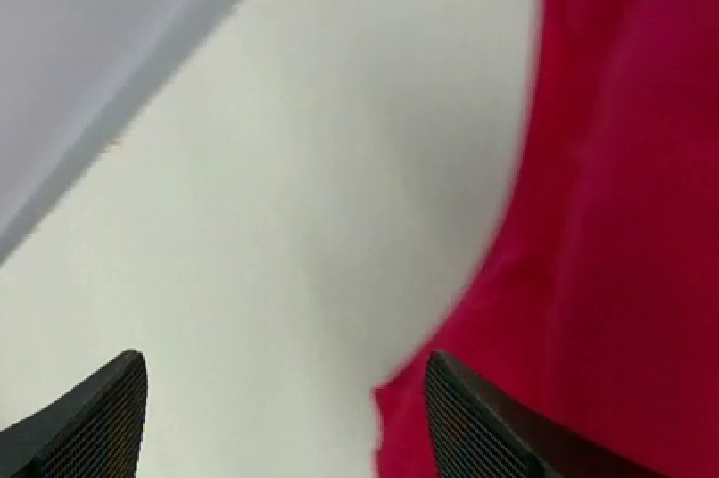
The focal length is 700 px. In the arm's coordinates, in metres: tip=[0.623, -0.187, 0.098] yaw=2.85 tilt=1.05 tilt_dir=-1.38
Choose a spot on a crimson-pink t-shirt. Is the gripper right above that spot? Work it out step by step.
Crimson-pink t-shirt: pixel (691, 177)
Where the gripper would land: (444, 349)
Error right in the picture ≈ 0.068 m
Error up in the picture ≈ 0.041 m
Picture right, in the arm's axes = (cos(yaw), sin(yaw)) = (cos(2.85), sin(2.85)) = (-0.958, 0.287)
Picture up, in the arm's axes = (-sin(yaw), cos(yaw)) = (-0.287, -0.958)
Move = error right * picture right + error up * picture up = 0.068 * (-0.958, 0.287) + 0.041 * (-0.287, -0.958) = (-0.077, -0.020) m
New position = tip + move = (0.623, -0.187) + (-0.077, -0.020) = (0.546, -0.207) m
Length of the move = sqrt((-0.077)^2 + (-0.020)^2) = 0.080 m
Lined up (within 0.02 m)? 0.080 >= 0.02, so no
